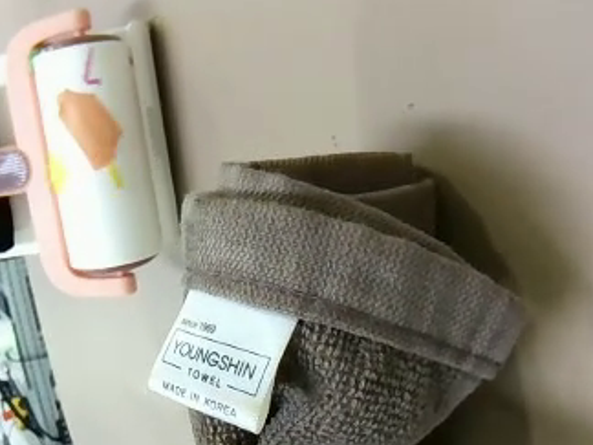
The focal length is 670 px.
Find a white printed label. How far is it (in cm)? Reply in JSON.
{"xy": [226, 359], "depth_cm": 12.1}
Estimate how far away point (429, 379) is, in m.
0.119
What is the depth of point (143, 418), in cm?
50.6
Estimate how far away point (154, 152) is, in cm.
31.2
